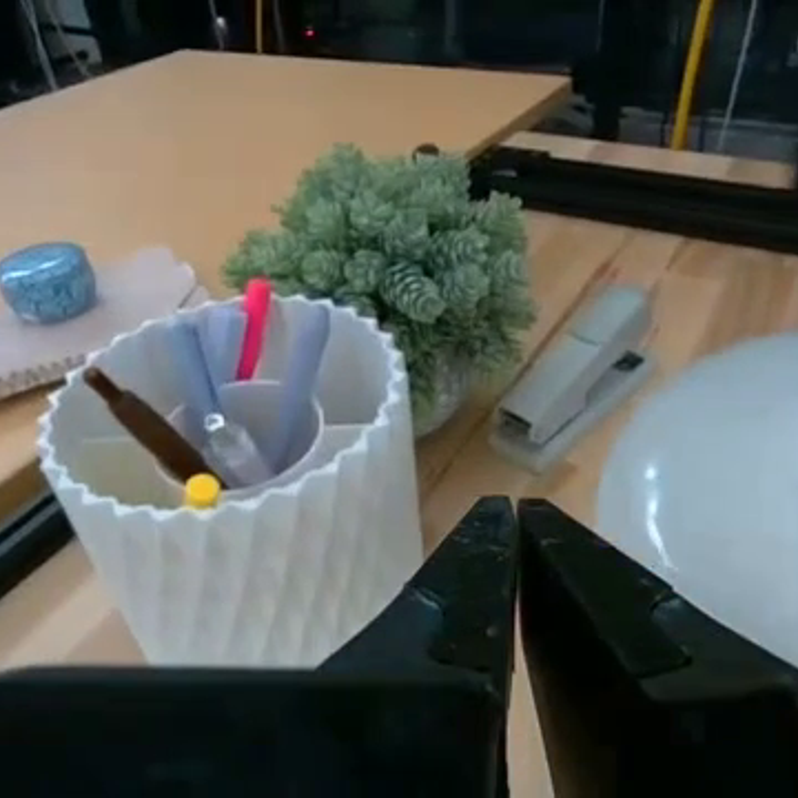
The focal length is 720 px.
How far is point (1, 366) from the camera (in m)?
0.465
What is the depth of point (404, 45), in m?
2.143
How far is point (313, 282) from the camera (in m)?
0.312
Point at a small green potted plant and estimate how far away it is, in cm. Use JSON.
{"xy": [400, 247], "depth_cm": 30.0}
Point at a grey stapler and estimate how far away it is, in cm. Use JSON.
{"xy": [590, 369], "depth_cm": 37.4}
